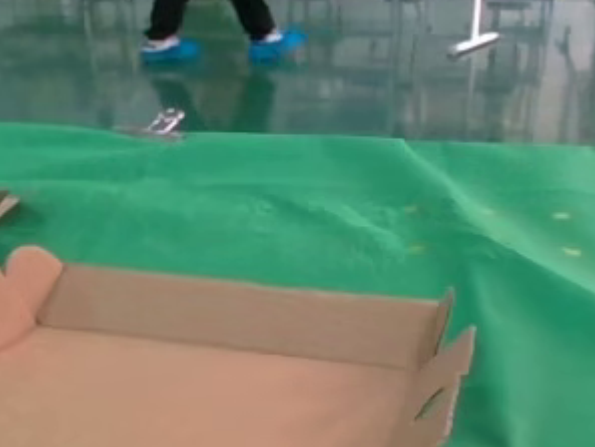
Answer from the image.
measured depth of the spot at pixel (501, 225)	0.56m
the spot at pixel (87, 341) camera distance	0.45m
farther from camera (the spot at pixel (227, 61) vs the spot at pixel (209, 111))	the spot at pixel (227, 61)
